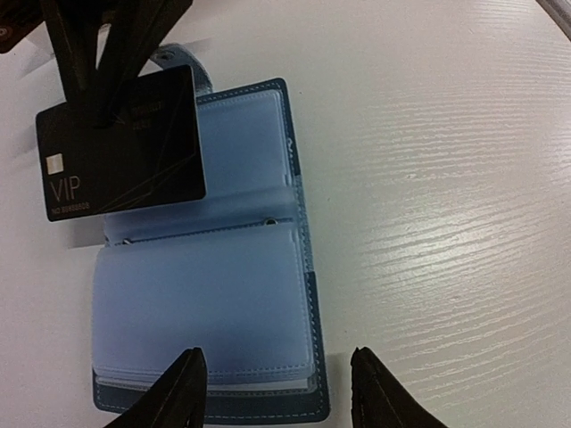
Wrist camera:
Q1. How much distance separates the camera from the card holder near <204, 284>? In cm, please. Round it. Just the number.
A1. 12

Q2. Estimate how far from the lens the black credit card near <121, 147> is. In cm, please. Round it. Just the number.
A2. 11

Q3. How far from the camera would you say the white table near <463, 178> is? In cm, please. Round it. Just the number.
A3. 12

